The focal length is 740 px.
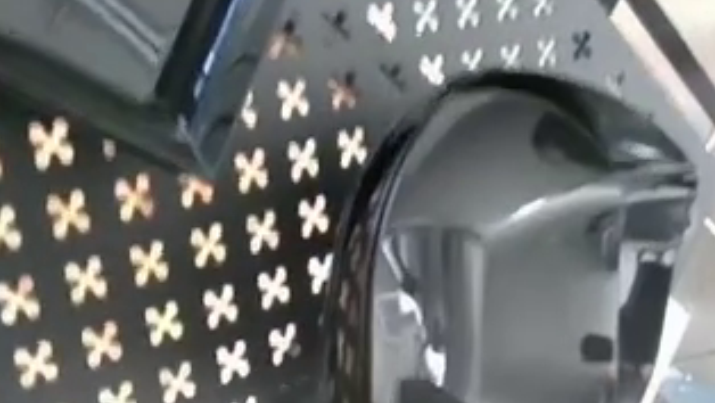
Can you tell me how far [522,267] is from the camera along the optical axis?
13.9cm

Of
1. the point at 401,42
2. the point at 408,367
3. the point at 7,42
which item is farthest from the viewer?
the point at 401,42

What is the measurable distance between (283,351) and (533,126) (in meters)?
0.063

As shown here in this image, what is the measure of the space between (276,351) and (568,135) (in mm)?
68

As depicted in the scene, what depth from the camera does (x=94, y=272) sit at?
4.69 inches

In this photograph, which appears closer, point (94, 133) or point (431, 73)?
point (94, 133)

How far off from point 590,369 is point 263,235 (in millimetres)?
69

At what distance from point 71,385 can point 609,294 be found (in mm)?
101

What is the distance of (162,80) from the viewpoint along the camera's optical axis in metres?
0.111

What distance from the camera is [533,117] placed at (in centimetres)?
13.9

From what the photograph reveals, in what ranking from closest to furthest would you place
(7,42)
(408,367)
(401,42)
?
(7,42) → (408,367) → (401,42)

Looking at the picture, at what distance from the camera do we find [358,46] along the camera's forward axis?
0.148 m

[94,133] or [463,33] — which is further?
[463,33]

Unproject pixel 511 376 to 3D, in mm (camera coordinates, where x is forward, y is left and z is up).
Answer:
(139, -29, -33)

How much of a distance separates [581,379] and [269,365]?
61 mm

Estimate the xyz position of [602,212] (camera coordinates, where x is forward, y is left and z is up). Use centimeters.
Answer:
(14.6, -4.6, -0.3)

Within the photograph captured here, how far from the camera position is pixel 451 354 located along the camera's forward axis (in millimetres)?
133

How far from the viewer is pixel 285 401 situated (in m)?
0.091

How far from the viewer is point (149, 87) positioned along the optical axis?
11.3cm

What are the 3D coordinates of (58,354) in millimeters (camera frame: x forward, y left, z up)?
(116, 49, -25)

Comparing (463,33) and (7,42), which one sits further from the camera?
(463,33)

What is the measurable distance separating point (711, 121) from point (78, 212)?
200.1 cm

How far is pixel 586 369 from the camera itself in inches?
5.73
